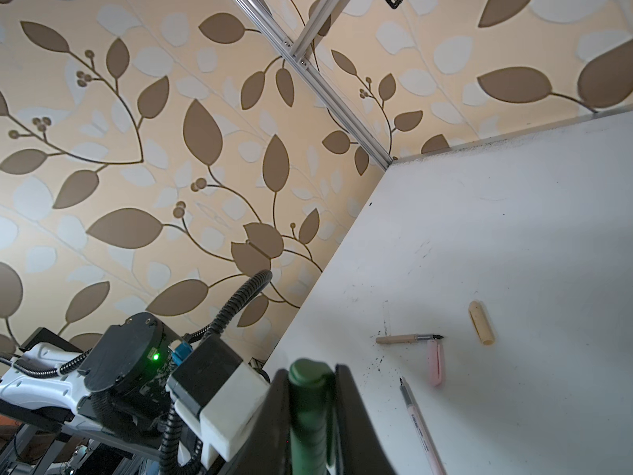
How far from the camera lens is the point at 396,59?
1.911 feet

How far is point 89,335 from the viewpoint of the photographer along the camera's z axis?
2.086ft

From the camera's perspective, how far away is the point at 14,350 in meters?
0.582

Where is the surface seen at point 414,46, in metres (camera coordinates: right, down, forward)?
(0.197, -0.361, 0.531)

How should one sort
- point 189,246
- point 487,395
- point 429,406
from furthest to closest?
point 189,246
point 429,406
point 487,395

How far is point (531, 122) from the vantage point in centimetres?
51.5

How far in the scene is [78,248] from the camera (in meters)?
0.610

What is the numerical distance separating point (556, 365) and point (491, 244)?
0.183 m

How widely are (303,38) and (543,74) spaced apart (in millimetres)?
512

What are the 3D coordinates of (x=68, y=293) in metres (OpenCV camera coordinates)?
(-0.579, 0.122, 0.610)

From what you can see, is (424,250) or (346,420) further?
(424,250)

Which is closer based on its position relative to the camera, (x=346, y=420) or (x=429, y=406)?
(x=346, y=420)

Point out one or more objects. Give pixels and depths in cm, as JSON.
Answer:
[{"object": "tan pen", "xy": [408, 338], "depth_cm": 43.6}]

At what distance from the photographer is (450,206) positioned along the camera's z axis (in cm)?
54.7

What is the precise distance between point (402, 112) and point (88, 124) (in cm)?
76.0

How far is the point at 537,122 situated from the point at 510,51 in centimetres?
14.6

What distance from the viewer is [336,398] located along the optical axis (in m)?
0.074

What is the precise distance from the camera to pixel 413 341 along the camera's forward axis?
432 millimetres
